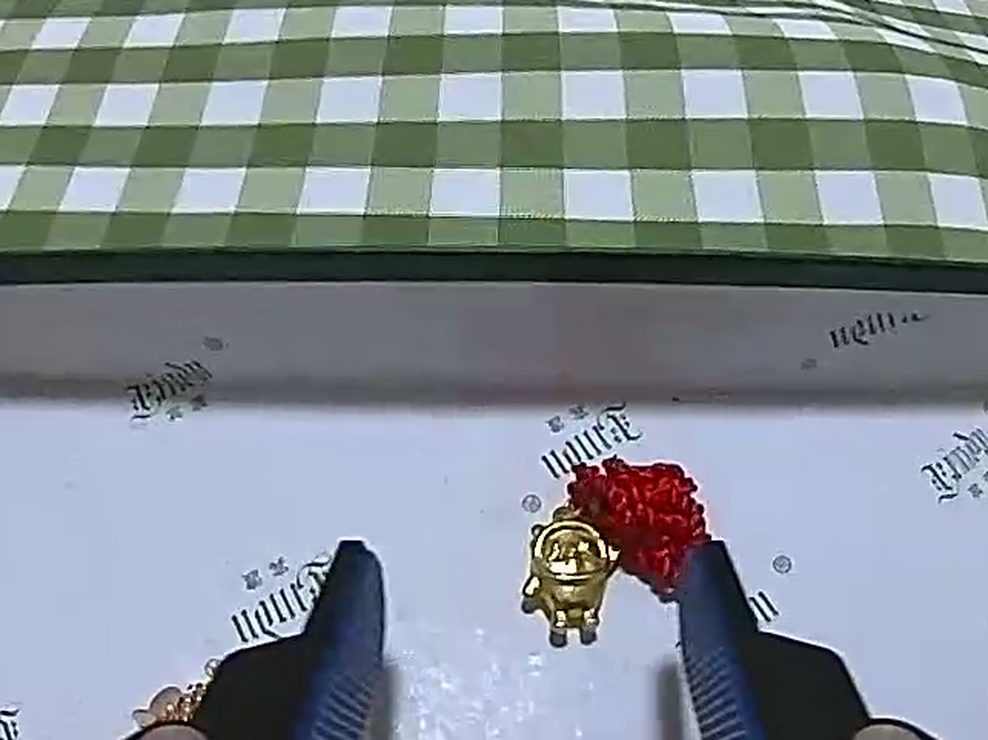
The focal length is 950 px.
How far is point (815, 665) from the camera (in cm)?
9.1
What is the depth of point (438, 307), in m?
0.15
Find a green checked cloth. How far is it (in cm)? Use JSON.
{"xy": [520, 103], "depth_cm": 21.5}
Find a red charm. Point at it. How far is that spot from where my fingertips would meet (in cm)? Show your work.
Where the fingertips would meet: at (533, 582), depth ≈ 13.1 cm
Red charm: at (649, 512), depth ≈ 15.0 cm
Ahead = object depth - fingertip depth = 15.0 - 13.1 = 1.9 cm
Right of the fingertips ≈ 1.9 cm
Down from the fingertips ≈ -0.6 cm
Straight-line distance = √(ahead² + right² + down²) = √(1.9² + 1.9² + (-0.6)²) = 2.8 cm
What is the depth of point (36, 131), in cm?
20.7
